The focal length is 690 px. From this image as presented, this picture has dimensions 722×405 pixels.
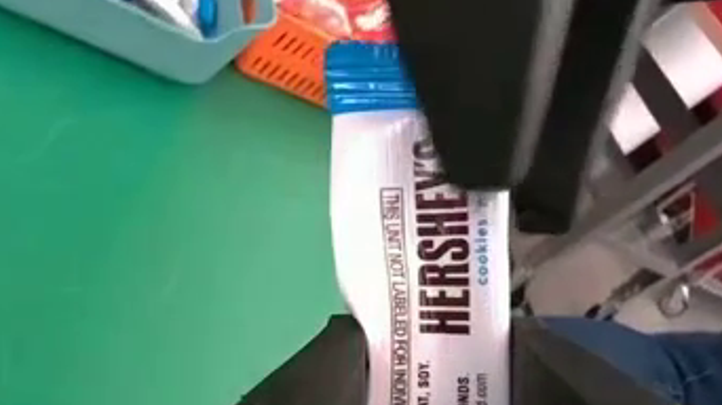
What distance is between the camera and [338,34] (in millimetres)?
443

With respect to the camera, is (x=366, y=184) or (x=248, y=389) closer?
(x=366, y=184)

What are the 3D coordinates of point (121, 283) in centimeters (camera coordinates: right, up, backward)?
(-9.7, -3.3, -27.4)

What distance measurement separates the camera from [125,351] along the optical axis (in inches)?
10.11

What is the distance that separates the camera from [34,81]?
30.6 cm

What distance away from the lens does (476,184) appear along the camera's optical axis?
0.098 m

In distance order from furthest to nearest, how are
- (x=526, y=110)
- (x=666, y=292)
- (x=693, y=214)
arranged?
(x=666, y=292) > (x=693, y=214) > (x=526, y=110)

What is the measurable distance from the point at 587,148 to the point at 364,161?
4.8 centimetres

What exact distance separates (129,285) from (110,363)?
3.7cm

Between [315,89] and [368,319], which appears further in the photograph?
[315,89]

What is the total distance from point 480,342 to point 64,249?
0.692 feet

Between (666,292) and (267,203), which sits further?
(666,292)

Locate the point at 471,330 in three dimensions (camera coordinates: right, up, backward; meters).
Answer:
(0.017, -0.019, -0.102)

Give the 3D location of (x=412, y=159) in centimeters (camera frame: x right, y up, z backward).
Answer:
(0.8, 0.6, -10.3)

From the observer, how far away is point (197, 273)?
305 millimetres

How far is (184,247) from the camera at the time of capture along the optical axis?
30.9cm

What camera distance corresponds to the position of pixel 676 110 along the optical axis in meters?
2.512

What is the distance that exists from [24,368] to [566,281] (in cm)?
252.8

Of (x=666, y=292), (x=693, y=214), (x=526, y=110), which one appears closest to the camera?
(x=526, y=110)

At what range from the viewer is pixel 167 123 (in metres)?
0.351

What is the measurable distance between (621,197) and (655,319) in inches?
47.58

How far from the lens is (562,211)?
0.127 m

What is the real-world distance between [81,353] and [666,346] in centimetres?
57.9
